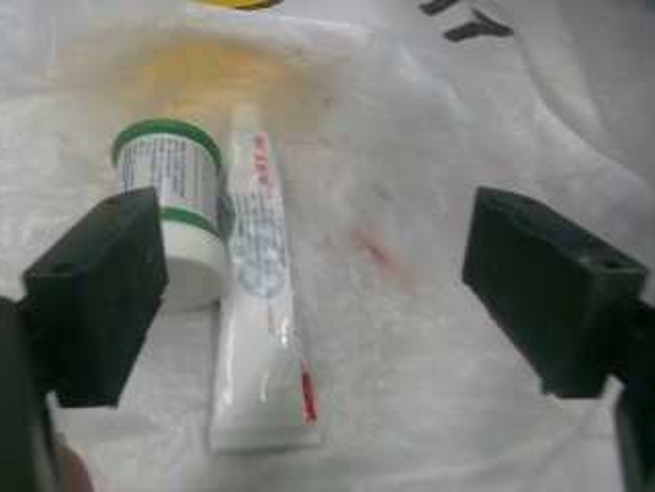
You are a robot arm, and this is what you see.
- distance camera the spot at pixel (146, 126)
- ~5.8 inches
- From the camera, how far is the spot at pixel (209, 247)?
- ~5.2 inches
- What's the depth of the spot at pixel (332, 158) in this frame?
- ~8.1 inches
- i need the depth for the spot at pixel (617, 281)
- ~3.0 inches
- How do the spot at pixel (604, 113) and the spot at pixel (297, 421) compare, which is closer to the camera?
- the spot at pixel (297, 421)
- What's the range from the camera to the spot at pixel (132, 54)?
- ~8.0 inches
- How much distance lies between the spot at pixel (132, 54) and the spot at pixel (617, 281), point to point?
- ~8.4 inches
